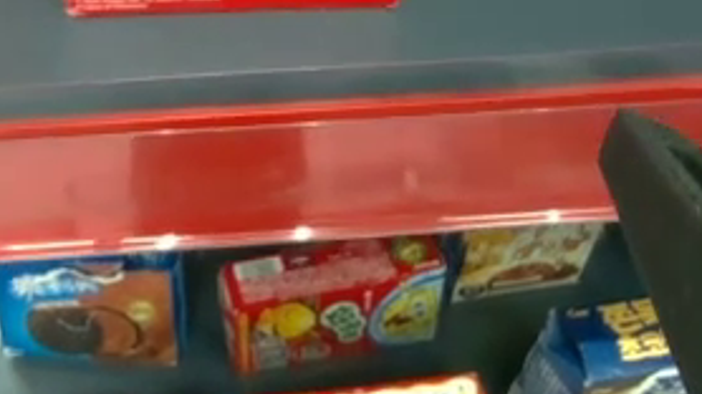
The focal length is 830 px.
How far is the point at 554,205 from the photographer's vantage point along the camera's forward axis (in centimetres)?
22.9

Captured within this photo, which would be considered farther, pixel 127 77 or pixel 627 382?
pixel 627 382

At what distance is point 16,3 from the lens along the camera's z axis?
0.214 metres

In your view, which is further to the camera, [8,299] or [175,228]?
[8,299]

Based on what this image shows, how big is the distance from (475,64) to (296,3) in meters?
0.048

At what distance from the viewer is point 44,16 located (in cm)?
21.1

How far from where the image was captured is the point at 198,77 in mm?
199

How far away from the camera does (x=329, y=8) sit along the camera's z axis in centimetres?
22.1

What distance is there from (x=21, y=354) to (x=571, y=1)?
47.0 centimetres

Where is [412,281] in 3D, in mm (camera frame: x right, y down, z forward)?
(39, 54, 554)

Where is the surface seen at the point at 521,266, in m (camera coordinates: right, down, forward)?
(0.117, 0.048, 0.609)

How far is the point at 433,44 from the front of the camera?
21.5 cm

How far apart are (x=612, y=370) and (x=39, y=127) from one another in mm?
355

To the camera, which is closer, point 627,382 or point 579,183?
point 579,183

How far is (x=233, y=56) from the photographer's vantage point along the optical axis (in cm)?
20.4

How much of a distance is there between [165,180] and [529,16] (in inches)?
4.10

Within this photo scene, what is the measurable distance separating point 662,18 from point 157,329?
410mm

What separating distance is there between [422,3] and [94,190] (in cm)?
9.9

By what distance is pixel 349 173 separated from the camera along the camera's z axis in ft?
0.695

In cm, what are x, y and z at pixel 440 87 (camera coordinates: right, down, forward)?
(2.2, -2.8, 21.4)

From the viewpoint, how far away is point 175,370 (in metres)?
0.573
